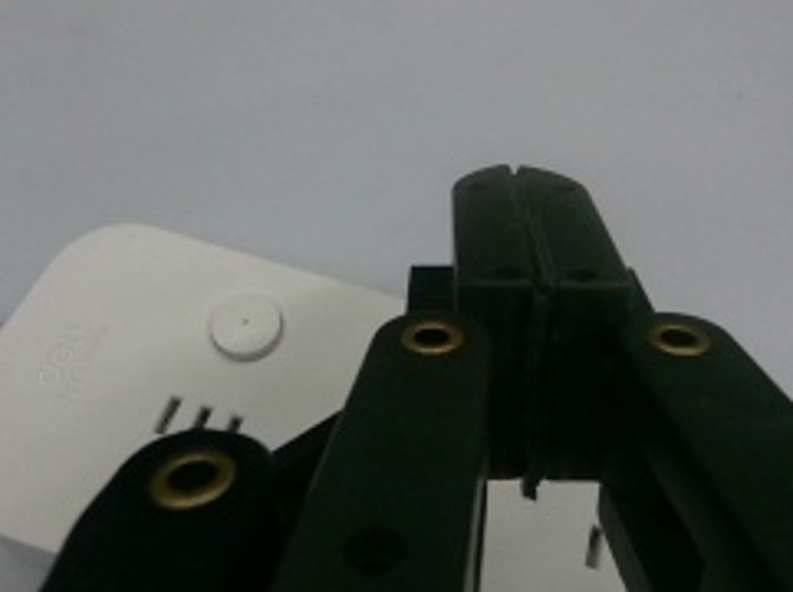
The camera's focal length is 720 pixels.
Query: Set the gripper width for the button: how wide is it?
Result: 15 millimetres.
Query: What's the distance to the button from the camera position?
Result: 147 millimetres.
